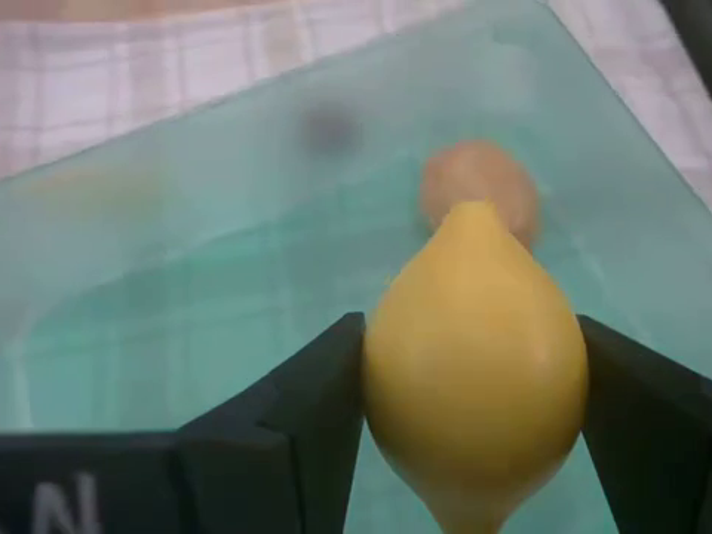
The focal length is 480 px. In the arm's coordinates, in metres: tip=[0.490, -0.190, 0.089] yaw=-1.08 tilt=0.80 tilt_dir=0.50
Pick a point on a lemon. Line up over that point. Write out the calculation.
Lemon: pixel (473, 349)
Where the gripper would land: (458, 343)
Offset right in the picture ≈ 0.000 m
Offset up in the picture ≈ -0.009 m
Picture right, in the arm's axes = (cos(yaw), sin(yaw)) = (cos(-1.08), sin(-1.08)) = (0.471, -0.882)
Picture up, in the arm's axes = (-sin(yaw), cos(yaw)) = (0.882, 0.471)
Move = offset right * picture right + offset up * picture up = 0.000 * (0.471, -0.882) + (-0.009) * (0.882, 0.471) = (-0.008, -0.004) m
New position = tip + move = (0.490, -0.190) + (-0.008, -0.004) = (0.482, -0.194) m
Length of the move = sqrt((-0.008)^2 + (-0.004)^2) = 0.009 m
Lined up before the move (within 0.02 m)? 0.009 < 0.02, so yes
